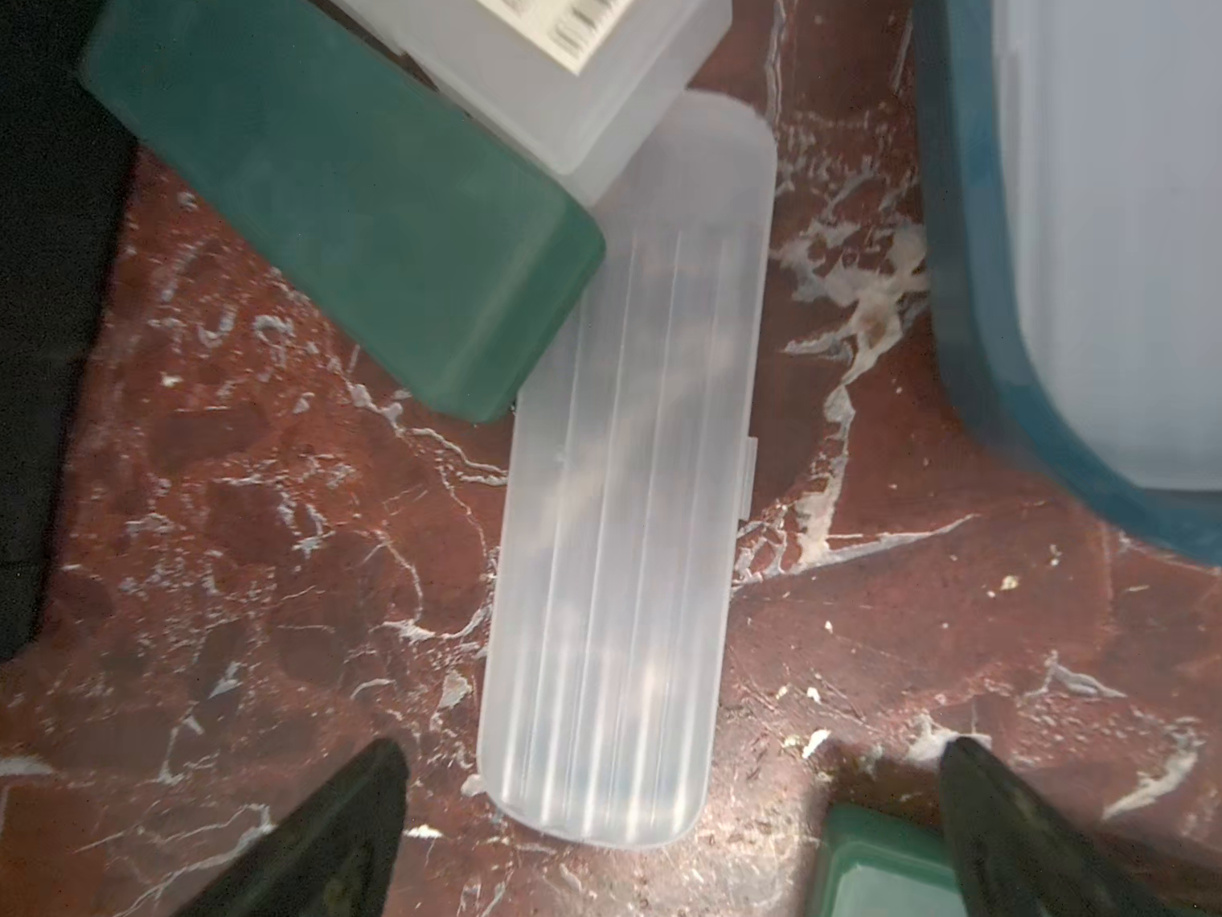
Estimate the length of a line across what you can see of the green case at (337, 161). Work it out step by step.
Physical span: about 6.8 cm
Edges: (267, 258), (404, 72)
Span in the image = sqrt((404 - 267)^2 + (258 - 72)^2) = 231 px
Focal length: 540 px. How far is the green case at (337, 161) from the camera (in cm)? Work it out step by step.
Depth = focal length * physical span / span in the image = 540 * 6.8 / 231 = 15.9 cm
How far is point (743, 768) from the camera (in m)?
0.180
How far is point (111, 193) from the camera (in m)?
0.211
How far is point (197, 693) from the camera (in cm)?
21.0
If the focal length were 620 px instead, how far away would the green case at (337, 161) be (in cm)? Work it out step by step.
Depth = focal length * physical span / span in the image = 620 * 6.8 / 231 = 18.3 cm
